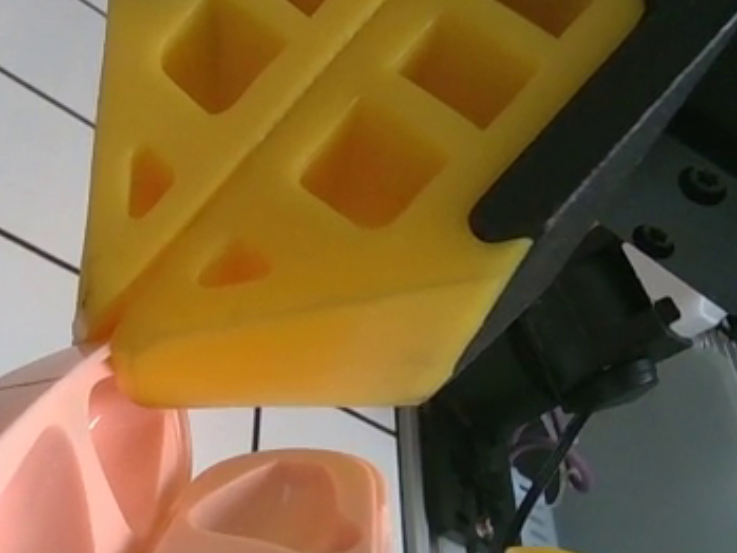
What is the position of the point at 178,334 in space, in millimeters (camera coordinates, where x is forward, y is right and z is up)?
(74, -17, -5)

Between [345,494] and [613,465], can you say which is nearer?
[345,494]

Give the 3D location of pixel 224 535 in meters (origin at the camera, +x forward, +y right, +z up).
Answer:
(0.073, -0.013, -0.023)

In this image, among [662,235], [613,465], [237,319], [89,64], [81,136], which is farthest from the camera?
[613,465]

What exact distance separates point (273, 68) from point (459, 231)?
0.076ft

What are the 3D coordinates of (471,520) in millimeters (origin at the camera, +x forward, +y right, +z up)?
(485, 58, -139)

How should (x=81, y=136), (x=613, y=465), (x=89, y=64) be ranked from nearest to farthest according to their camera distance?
(x=81, y=136) < (x=89, y=64) < (x=613, y=465)

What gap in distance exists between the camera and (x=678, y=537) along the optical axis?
0.673 meters

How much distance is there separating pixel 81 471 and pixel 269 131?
34mm

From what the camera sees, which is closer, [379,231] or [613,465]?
[379,231]

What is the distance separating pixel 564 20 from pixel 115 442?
5.8 cm

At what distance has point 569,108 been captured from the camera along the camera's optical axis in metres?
0.075

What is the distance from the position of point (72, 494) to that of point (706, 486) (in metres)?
0.784

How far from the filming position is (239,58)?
3.27 inches

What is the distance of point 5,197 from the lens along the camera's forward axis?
1.203ft

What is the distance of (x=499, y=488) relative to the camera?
0.517 metres

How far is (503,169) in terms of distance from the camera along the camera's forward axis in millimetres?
75

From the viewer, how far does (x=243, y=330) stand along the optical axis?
0.074 metres

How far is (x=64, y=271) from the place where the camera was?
370 millimetres

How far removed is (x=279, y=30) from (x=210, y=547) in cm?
4.8

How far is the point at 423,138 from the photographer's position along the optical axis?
0.076 meters

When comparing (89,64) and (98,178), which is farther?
(89,64)

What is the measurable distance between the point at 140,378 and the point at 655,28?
2.20 inches
